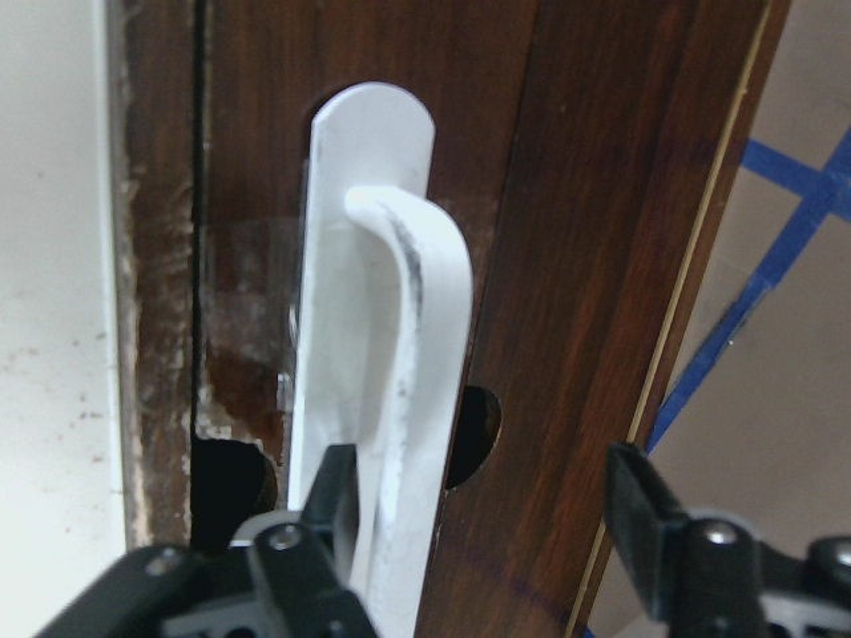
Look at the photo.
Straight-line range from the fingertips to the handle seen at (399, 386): 5 centimeters.
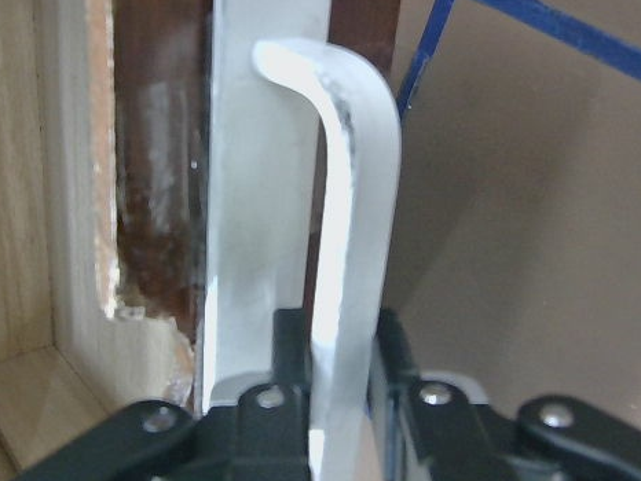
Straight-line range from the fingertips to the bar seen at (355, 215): 5 centimeters.
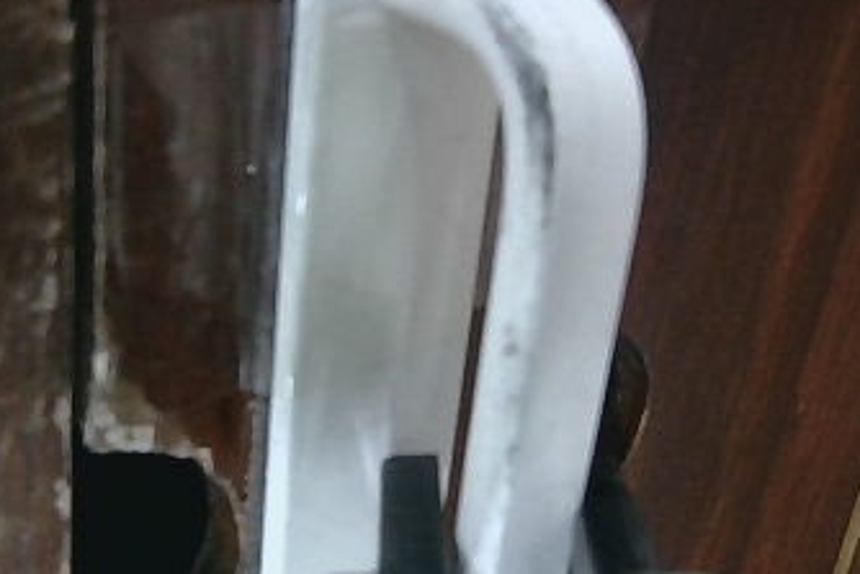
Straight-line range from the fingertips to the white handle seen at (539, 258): 6 centimeters.
